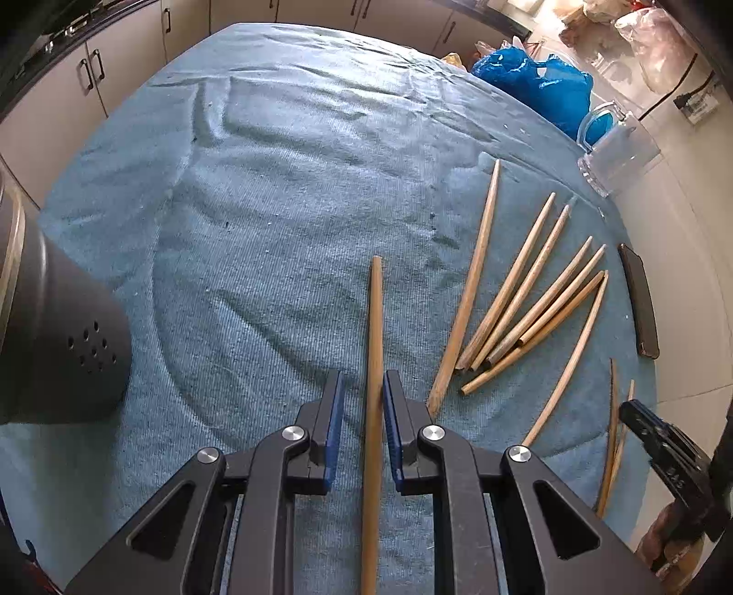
depth order the spot at (x=352, y=208) vs the spot at (x=543, y=290) - farther	spot at (x=543, y=290)
the spot at (x=418, y=193) depth beyond the spot at (x=220, y=308) (m)	0.056
the spot at (x=145, y=292) depth from viewpoint (m)	0.111
deeper of the spot at (x=287, y=172) and the spot at (x=134, y=345)	spot at (x=287, y=172)
Euclidean distance the spot at (x=134, y=345) to the spot at (x=145, y=292) (m)	0.028
true distance the spot at (x=352, y=208) to the spot at (x=418, y=193) (m)	0.051
